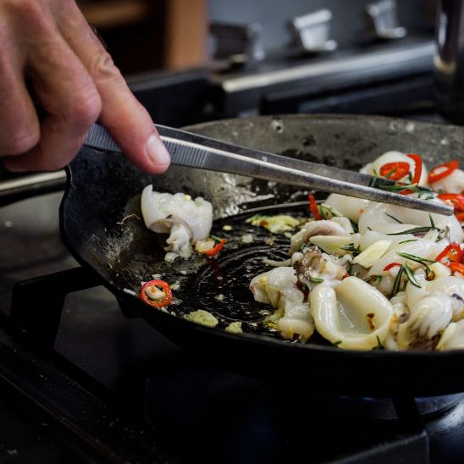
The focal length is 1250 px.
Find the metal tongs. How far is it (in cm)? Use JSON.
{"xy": [273, 167], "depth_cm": 58.3}
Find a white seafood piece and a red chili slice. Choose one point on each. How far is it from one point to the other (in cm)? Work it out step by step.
White seafood piece: pixel (409, 219), depth ≈ 64.6 cm
Red chili slice: pixel (415, 173), depth ≈ 67.7 cm
Difference across the image ≈ 2.6 cm
Depth difference = 67.7 - 64.6 = 3.1 cm
Distance = sqrt(difference across the image^2 + depth difference^2) = sqrt(2.6^2 + 3.1^2) = 4.0 cm
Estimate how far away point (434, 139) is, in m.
0.724
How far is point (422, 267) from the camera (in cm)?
59.4
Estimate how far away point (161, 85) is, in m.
0.807
